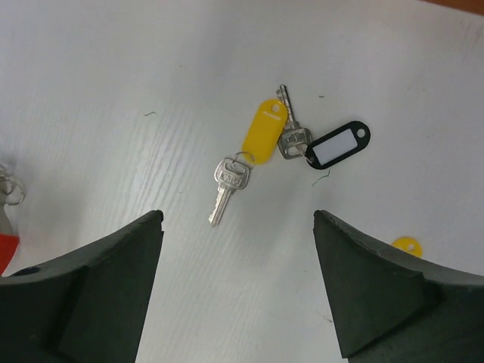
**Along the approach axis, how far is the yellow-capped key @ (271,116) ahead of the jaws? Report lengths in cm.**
8.8 cm

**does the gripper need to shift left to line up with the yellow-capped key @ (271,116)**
No

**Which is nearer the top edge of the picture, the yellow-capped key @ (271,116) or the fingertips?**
The yellow-capped key @ (271,116)

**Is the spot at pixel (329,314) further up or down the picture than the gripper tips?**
Down

